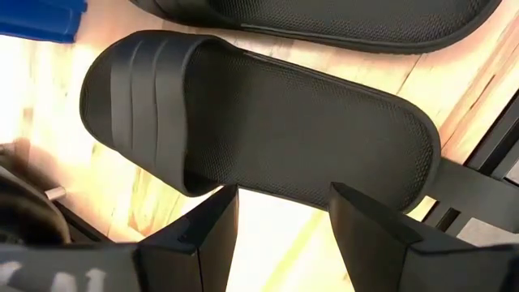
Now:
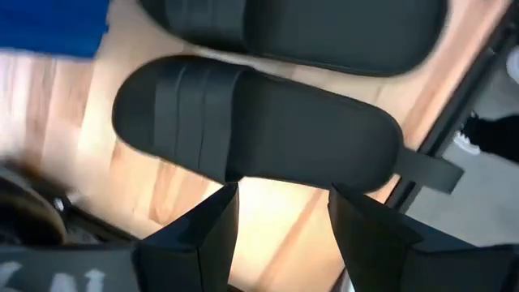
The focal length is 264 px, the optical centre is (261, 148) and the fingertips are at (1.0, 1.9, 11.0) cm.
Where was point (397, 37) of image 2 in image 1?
out of view
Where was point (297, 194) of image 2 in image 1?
[295, 211]
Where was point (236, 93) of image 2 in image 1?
[194, 72]
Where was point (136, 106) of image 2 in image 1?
[101, 94]
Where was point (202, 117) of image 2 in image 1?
[155, 104]
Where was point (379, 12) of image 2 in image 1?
out of view
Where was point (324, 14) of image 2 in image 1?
out of view
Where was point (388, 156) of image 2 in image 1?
[415, 168]
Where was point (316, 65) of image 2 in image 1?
[312, 38]
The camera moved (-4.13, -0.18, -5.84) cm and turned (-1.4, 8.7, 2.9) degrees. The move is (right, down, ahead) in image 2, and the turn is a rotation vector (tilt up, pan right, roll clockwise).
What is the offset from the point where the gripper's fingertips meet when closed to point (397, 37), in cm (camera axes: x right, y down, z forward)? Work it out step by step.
In image 1: out of view, so can't triangulate
Depth ≈ 18.8 cm
Right of the camera ≈ 9.9 cm
Down from the camera ≈ -8.0 cm
From the fingertips = (right, down, depth) - fingertips = (9.9, -8.0, 18.8) - (1.0, 1.9, 11.0) = (8.9, -9.9, 7.8) cm
Between the fingers? no
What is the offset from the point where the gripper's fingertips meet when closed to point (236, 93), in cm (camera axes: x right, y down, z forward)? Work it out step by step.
In image 1: (194, 72)
Lens distortion: small
Corrected for the turn = (194, 72) rotated by (1.4, -8.7, -2.9) degrees = (144, 65)
Shift in x = 144 - 236 = -92 px
Pixels from centre = 144 - 261 = -117 px
Depth = (focal length * move right - pixels from centre * move ahead) / shift = (264 * (-4.13) - (-117) * (-5.84)) / (-92) = (-1090.32 - 683.28) / (-92) = -1773.6 / (-92) = 19.3 cm
Right of the camera = (x - centre x) * depth / focal length = (236 - 261) * 19.3 / 264 = -1.8 cm
Down from the camera = (y - centre y) * depth / focal length = (93 - 148) * 19.3 / 264 = -4.0 cm
From the fingertips = (right, down, depth) - fingertips = (-1.8, -4.0, 19.3) - (1.0, 1.9, 11.0) = (-2.8, -5.9, 8.3) cm
Between the fingers? no
